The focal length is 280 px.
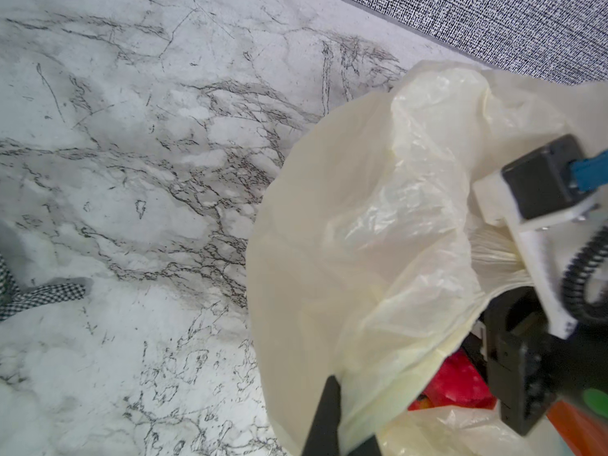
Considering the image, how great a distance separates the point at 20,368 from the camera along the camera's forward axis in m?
0.208

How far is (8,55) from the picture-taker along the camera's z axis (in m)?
0.270

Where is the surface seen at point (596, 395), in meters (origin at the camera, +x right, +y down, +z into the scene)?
(0.130, 0.070, 0.106)

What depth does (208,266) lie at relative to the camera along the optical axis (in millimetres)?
246

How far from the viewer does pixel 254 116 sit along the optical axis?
0.975 ft

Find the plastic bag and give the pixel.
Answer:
[359, 237]

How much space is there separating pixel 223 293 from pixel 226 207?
7.3 centimetres

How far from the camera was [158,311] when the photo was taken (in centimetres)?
23.0

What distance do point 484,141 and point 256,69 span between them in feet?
0.869

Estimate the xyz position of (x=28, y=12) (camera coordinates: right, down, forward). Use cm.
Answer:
(-24.6, -18.2, 28.6)

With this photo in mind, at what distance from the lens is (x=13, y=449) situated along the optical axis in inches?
7.69

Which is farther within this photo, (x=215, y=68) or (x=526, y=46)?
(x=526, y=46)

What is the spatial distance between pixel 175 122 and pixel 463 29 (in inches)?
17.08

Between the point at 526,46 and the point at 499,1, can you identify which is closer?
the point at 499,1

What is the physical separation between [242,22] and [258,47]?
0.118 ft

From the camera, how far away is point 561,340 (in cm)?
11.9

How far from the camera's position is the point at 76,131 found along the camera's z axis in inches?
10.28

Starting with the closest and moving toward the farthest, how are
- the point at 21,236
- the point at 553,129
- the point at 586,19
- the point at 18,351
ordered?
the point at 553,129, the point at 18,351, the point at 21,236, the point at 586,19
